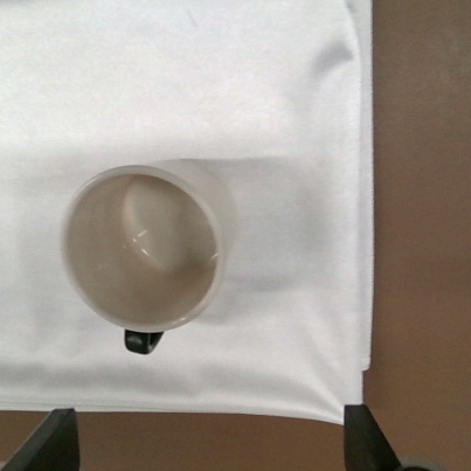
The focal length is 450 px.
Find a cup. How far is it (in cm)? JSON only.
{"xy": [150, 228], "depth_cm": 33.1}
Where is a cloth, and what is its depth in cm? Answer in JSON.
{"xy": [20, 82], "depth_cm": 31.8}
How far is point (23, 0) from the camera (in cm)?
30.3
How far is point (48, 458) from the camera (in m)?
0.126
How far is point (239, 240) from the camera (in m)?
0.325
